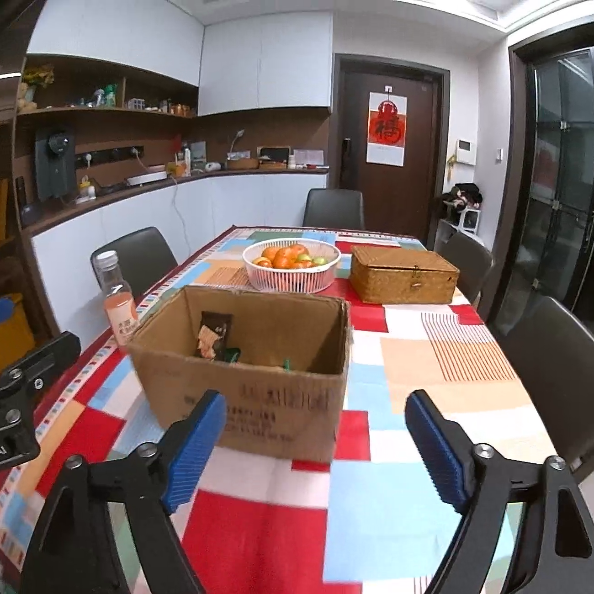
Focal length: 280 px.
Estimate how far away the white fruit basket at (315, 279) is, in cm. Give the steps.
Actual size: about 22.0 cm
Edge pixels: (245, 265), (336, 265)
Size in the image = 336 - 245 = 91 px
Distance from the camera = focal length * actual size / size in the image = 280 * 22.0 / 91 = 67.7 cm
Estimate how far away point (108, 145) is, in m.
1.157
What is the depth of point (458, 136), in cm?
179.4
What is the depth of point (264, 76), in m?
1.460
